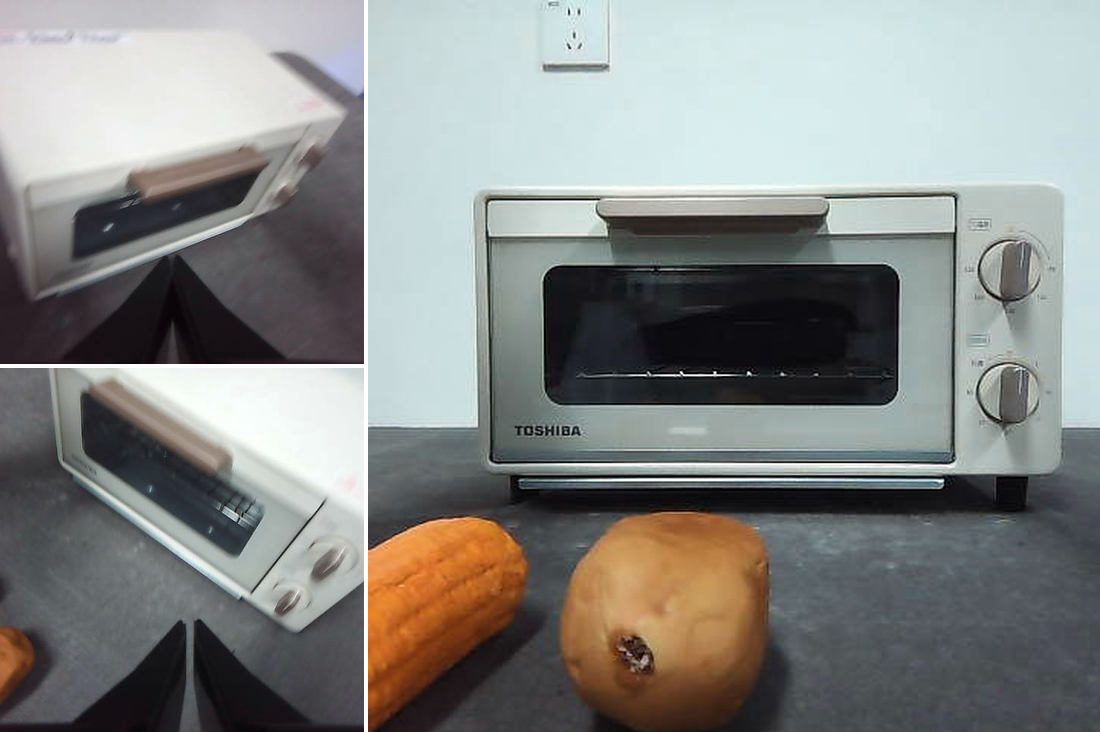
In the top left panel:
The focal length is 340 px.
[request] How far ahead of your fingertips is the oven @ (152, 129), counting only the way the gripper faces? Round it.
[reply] Roughly 18 cm.
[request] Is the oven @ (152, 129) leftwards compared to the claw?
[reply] Yes.
